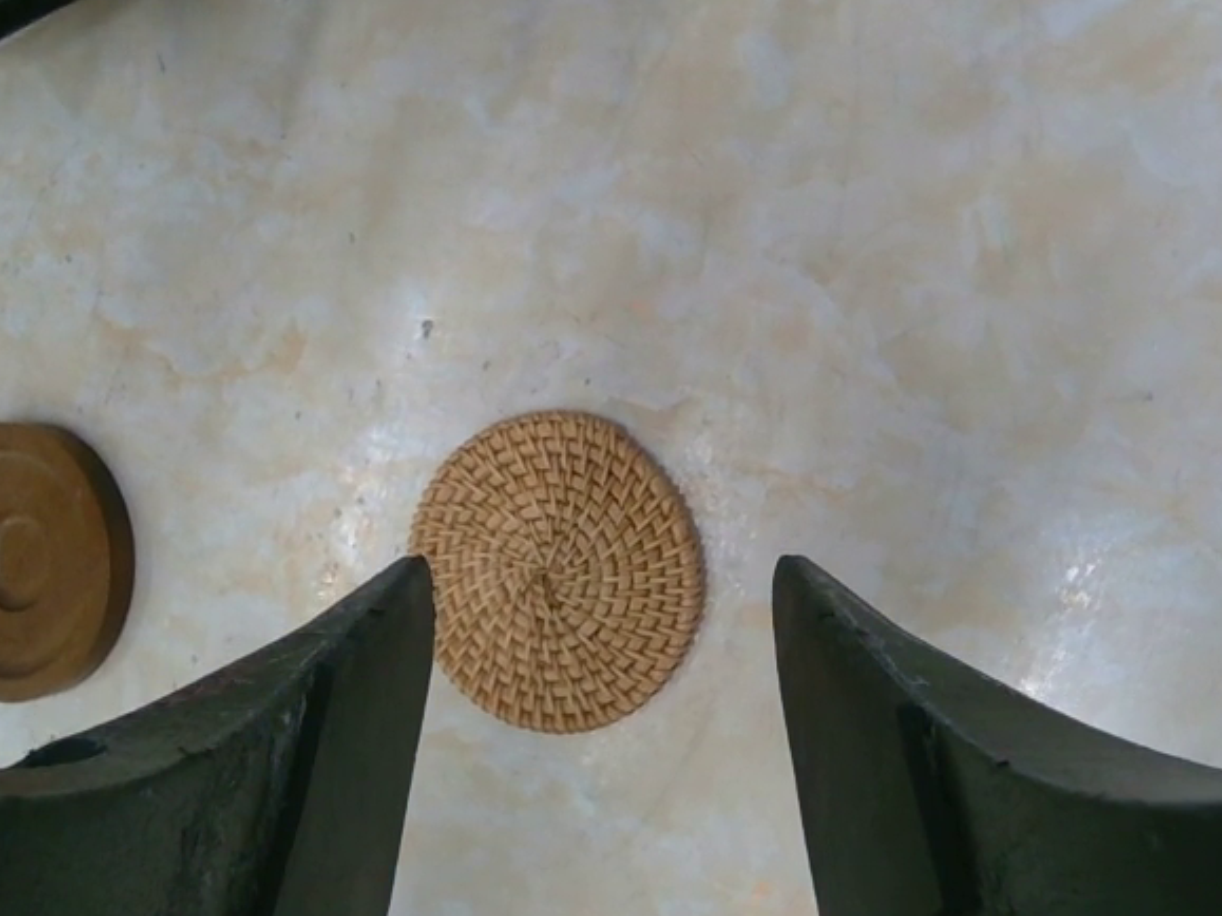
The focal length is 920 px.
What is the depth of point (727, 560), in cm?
27.3
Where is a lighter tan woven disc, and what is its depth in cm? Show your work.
Pixel: (554, 526)
Edges: (527, 414), (594, 726)
Size in pixels = √((594 - 527)² + (726 - 414)²) = 319 px
Real size ≈ 9.9 cm
Distance = focal length · real size / size in pixels = 920 · 9.9 / 319 = 28.6 cm
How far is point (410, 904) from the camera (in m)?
0.31
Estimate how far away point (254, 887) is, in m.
0.07
